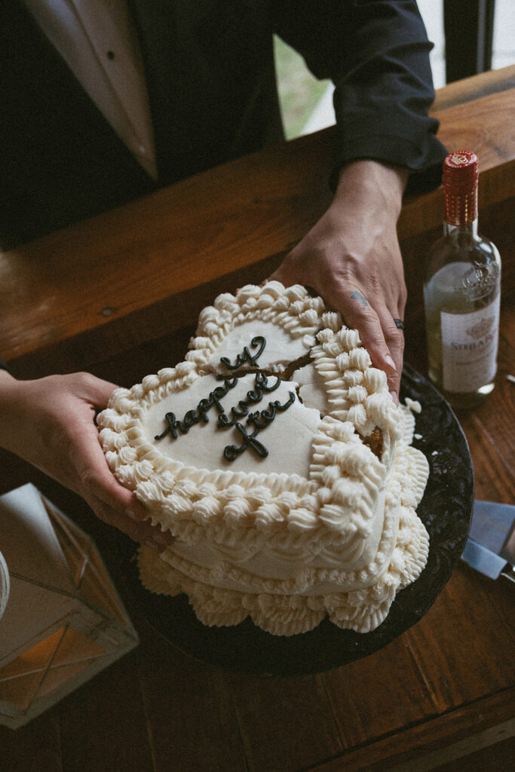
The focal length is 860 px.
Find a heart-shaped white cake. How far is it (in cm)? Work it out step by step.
Position in the image: (274, 470)
Edge pixels: (206, 310), (339, 624)
Apparent size = sqrt((339 - 206)**2 + (624 - 310)**2) = 341 px
True size ~ 25.0 cm
Depth = focal length * true size / apparent size = 860 * 25.0 / 341 = 63.0 cm
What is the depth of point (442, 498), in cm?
69.0
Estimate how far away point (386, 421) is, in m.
0.611
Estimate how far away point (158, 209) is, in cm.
84.3
